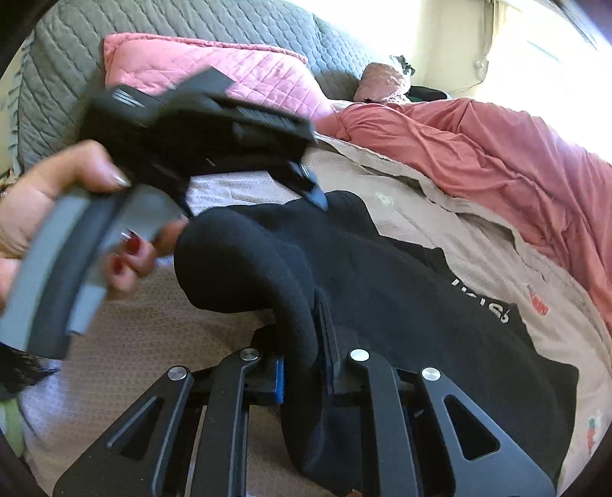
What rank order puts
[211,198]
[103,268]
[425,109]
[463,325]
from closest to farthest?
[103,268], [463,325], [211,198], [425,109]

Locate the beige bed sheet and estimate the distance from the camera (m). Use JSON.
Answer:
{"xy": [459, 215], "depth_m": 0.385}

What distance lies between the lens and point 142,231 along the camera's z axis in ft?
0.311

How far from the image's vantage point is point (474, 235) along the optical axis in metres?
0.329

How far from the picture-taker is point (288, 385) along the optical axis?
0.080m

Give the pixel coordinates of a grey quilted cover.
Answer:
(191, 23)

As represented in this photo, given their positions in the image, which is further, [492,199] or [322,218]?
[492,199]

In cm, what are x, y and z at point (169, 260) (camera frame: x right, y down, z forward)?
(-12.0, 0.8, 18.5)

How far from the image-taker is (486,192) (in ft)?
1.228

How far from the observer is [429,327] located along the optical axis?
0.151 meters

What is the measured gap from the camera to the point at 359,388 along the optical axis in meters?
0.065

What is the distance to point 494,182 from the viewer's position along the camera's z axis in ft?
1.192

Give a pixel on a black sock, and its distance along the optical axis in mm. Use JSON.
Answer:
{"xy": [249, 252], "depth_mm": 88}

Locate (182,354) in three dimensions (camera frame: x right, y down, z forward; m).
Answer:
(-0.076, 0.064, 0.122)

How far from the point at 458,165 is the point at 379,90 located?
69.1 centimetres

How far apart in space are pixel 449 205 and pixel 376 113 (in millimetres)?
329

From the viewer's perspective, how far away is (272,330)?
96 mm

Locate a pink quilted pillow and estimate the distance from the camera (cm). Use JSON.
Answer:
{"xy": [255, 75], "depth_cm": 50.4}

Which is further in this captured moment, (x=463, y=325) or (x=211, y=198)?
(x=211, y=198)

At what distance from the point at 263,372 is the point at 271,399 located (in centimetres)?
1.2

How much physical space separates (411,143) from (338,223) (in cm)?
37.8
